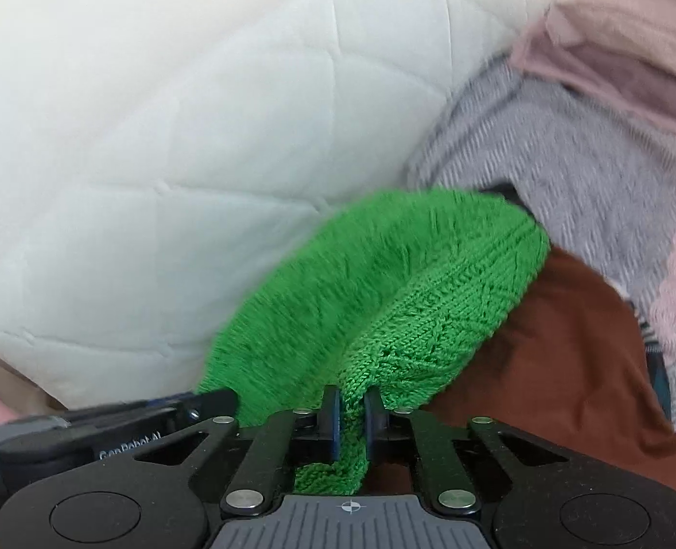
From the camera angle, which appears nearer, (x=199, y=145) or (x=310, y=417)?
(x=310, y=417)

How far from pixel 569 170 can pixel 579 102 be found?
0.123 metres

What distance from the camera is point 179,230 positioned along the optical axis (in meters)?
0.296

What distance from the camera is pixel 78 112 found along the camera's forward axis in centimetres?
25.5

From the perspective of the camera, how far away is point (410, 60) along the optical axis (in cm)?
31.6

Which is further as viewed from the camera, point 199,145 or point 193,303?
point 193,303

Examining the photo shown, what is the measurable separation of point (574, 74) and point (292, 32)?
332 mm

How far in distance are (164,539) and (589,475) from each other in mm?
79

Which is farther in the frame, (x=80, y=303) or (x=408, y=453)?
(x=80, y=303)

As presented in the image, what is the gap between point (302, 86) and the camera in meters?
0.294

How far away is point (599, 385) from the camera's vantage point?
0.457 ft

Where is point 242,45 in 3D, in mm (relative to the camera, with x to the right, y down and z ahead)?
(-90, -215, 279)

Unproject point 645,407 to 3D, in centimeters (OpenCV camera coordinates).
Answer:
(15.0, 6.1, 11.9)

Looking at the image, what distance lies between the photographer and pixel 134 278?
298 mm

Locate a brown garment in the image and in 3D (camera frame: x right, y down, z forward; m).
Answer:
(569, 360), at (0.121, 0.043, 0.156)

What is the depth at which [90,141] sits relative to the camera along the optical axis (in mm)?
266

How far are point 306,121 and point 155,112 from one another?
0.455 ft

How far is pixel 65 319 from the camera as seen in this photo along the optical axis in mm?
295
